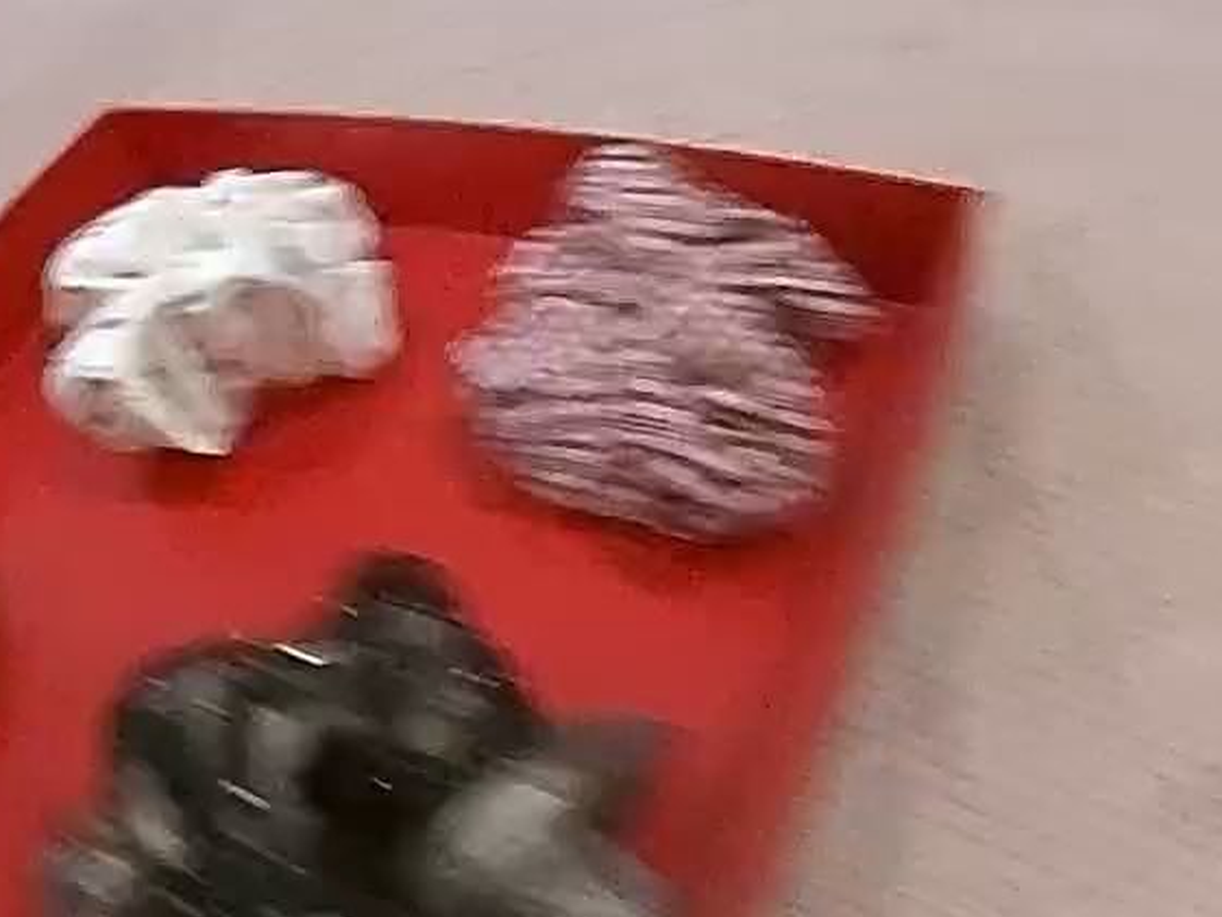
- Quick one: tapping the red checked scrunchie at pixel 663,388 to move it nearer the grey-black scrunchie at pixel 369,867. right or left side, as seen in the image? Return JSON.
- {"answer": "right"}
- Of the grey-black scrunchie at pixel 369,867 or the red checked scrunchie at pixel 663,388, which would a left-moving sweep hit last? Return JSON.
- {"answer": "the grey-black scrunchie"}
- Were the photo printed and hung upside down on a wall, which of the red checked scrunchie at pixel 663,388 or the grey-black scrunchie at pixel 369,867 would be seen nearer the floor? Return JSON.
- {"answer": "the red checked scrunchie"}
